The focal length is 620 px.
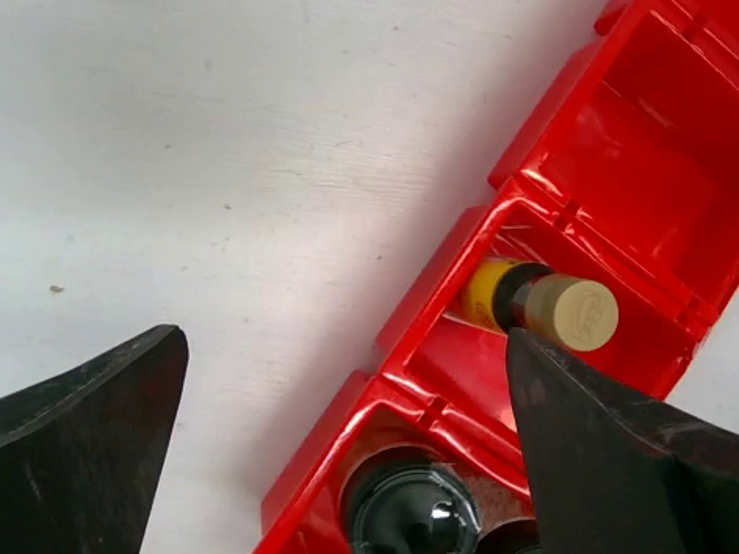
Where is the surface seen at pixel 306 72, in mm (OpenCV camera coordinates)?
(-37, -120, 359)

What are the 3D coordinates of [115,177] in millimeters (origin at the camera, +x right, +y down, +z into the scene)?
(-144, -56, 344)

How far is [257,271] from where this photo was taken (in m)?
0.363

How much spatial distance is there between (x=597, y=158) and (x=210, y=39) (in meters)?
0.249

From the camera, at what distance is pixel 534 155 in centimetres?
30.7

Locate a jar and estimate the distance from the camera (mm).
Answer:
[407, 523], 269 mm

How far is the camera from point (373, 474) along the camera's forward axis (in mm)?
278

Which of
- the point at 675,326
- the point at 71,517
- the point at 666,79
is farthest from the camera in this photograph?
the point at 666,79

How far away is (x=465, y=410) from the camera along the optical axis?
0.313 metres

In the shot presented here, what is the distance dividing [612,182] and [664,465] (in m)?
0.359

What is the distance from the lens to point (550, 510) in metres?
0.116

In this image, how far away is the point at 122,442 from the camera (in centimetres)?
11.4

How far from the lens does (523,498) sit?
0.321m

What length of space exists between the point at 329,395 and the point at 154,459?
0.249 metres

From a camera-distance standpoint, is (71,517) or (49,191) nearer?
(71,517)

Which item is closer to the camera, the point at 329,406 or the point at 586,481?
the point at 586,481

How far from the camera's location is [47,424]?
8.7 centimetres

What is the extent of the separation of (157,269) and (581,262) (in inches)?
9.29
